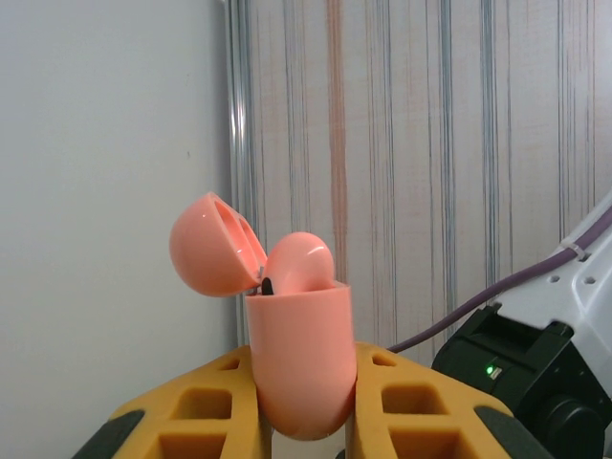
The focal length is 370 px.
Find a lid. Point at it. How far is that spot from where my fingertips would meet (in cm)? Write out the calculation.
Where the fingertips would meet: pixel (305, 363), depth ≈ 9.4 cm
Lid: pixel (215, 245), depth ≈ 7.4 cm
Ahead = object depth - fingertip depth = 7.4 - 9.4 = -2.0 cm
Right of the fingertips ≈ -1.8 cm
Down from the fingertips ≈ -3.1 cm
Straight-line distance = √(ahead² + right² + down²) = √((-2.0)² + (-1.8)² + (-3.1)²) = 4.1 cm
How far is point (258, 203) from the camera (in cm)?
91.6
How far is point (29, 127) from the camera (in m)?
0.56
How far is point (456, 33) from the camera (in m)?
0.69
